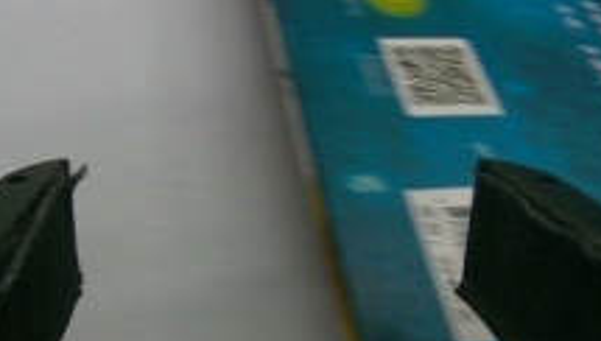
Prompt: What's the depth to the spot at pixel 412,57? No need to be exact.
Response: roughly 18 centimeters

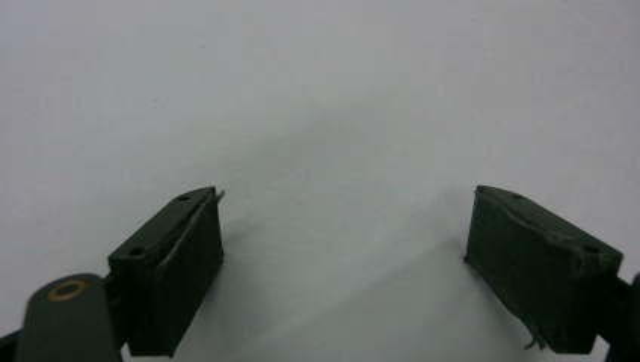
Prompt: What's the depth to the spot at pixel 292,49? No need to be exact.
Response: roughly 15 centimeters

